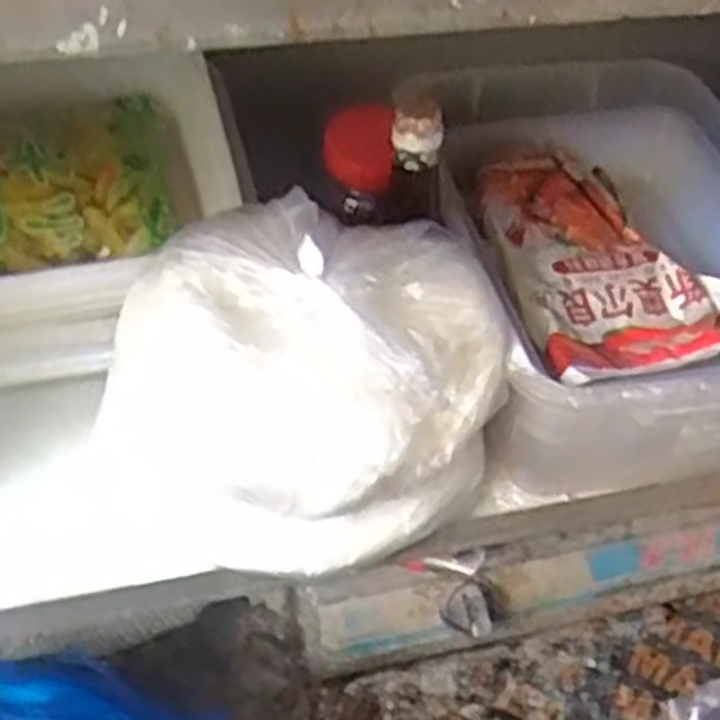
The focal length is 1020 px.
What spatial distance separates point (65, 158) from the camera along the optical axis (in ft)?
2.41

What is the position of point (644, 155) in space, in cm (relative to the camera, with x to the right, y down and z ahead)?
(24.6, -17.7, 88.9)

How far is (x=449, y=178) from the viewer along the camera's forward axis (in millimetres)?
826

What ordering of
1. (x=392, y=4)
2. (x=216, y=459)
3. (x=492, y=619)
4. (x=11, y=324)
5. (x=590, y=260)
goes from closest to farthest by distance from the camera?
(x=392, y=4) < (x=216, y=459) < (x=11, y=324) < (x=590, y=260) < (x=492, y=619)

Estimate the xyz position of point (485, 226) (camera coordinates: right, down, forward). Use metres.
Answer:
(0.100, -0.107, 0.822)

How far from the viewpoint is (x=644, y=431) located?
2.271 ft

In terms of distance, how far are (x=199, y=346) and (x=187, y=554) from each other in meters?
0.14

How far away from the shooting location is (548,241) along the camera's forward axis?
0.81 metres

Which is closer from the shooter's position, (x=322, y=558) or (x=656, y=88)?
(x=322, y=558)

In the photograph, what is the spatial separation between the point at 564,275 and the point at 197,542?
0.34 meters

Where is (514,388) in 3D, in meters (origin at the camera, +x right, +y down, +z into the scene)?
(0.101, 0.019, 0.670)

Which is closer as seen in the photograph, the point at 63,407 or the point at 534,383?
the point at 534,383

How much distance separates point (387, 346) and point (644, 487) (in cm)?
28.2

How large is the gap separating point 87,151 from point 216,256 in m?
0.20

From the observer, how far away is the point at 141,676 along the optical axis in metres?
0.88

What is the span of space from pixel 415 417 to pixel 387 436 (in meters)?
0.02

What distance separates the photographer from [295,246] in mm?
606

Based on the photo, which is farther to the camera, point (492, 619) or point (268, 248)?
point (492, 619)

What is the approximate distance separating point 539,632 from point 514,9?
62.4 centimetres

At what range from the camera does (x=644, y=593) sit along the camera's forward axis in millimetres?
924

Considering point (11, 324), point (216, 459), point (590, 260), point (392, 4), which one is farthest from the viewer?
point (590, 260)

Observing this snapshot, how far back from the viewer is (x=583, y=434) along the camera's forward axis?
27.20 inches

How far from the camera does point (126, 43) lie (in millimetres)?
406
